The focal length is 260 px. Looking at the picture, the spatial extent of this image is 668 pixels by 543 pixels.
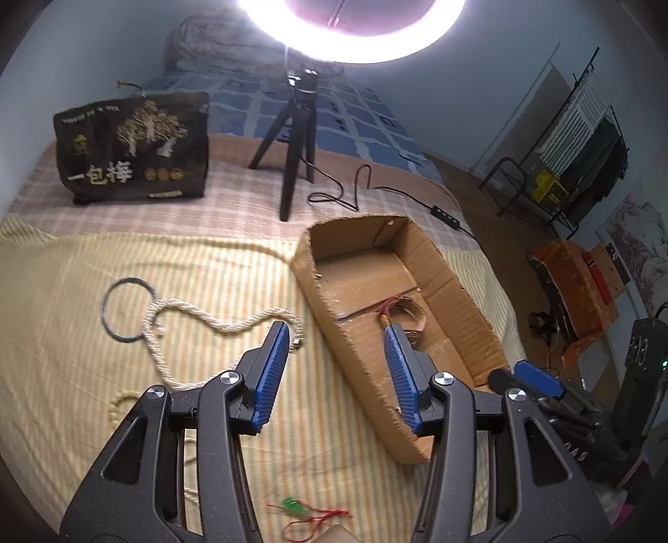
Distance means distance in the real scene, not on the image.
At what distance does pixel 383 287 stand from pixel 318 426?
184 mm

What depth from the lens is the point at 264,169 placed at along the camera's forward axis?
1.317 ft

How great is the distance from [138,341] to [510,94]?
231.2 cm

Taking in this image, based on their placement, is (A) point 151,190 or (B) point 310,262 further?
(A) point 151,190

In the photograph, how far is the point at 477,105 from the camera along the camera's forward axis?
4.643 ft

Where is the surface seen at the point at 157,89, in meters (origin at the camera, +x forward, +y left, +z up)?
(0.534, 0.569, 0.559)

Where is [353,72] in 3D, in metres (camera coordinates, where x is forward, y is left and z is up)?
(1.241, -0.112, 1.152)

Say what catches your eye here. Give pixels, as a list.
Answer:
- striped cloth (84, 376)

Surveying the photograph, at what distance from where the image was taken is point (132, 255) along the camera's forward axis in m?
0.228

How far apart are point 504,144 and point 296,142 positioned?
86.33 inches

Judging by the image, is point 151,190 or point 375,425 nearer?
point 375,425

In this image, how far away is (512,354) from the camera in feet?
1.132

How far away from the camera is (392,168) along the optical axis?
0.566m

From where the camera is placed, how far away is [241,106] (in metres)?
0.561

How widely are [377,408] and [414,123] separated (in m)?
1.854

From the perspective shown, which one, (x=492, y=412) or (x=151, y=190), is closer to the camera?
(x=492, y=412)

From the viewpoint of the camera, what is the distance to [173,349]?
0.649 feet

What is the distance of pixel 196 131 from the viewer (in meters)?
0.245
